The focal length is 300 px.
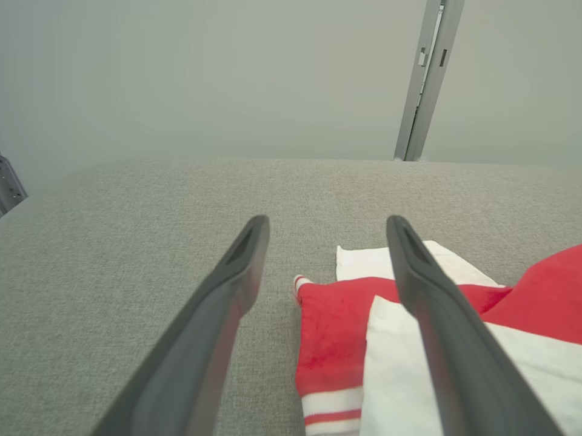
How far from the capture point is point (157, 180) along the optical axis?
0.381 meters

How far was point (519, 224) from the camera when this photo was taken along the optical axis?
0.300 metres

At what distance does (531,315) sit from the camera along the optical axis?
0.152m

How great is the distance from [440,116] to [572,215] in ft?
1.467

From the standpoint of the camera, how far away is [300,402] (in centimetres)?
17.4

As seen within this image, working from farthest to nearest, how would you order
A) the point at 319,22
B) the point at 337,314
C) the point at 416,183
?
the point at 319,22 > the point at 416,183 > the point at 337,314

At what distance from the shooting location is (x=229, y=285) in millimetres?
79

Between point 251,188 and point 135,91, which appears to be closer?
point 251,188

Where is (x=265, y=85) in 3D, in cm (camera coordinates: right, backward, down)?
(-5.7, -65.1, -29.5)

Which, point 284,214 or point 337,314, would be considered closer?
point 337,314

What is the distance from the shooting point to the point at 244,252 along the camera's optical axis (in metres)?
0.091

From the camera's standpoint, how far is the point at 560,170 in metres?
0.450

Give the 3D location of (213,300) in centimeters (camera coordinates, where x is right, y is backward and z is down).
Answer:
(-1.9, -7.5, 2.0)

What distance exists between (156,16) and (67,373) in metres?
0.637

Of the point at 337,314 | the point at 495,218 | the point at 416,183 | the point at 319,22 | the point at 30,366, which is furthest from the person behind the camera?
the point at 319,22

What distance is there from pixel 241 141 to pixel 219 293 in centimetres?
69.2

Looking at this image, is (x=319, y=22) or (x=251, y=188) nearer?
(x=251, y=188)

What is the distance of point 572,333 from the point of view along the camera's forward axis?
0.143 m

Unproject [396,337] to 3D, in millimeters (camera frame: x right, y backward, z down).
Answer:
(52, -144, 59)

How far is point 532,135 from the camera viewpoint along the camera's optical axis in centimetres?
70.2

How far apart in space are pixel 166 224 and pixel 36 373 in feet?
0.486

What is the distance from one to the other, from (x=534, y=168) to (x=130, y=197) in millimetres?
596

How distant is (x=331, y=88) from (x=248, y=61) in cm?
18.8
